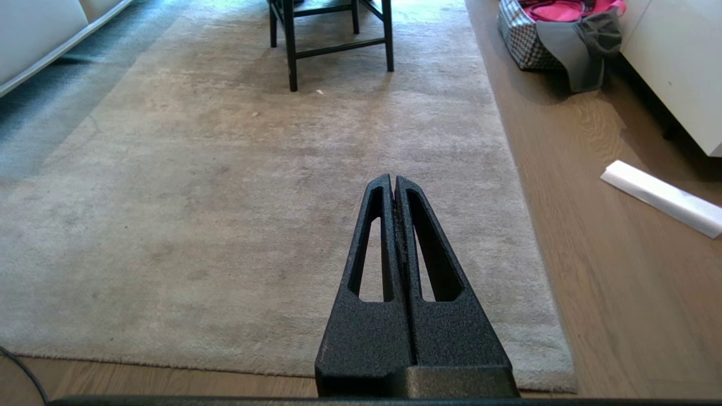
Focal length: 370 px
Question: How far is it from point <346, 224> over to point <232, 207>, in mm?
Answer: Best guess: 317mm.

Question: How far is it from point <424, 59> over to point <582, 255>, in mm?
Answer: Best guess: 1014mm.

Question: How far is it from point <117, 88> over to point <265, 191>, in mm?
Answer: Best guess: 847mm.

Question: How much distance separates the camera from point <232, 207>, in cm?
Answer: Its depth is about 98.9cm.

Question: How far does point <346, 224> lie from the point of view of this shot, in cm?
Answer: About 95.0cm from the camera.

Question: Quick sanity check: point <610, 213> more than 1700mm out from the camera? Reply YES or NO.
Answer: NO

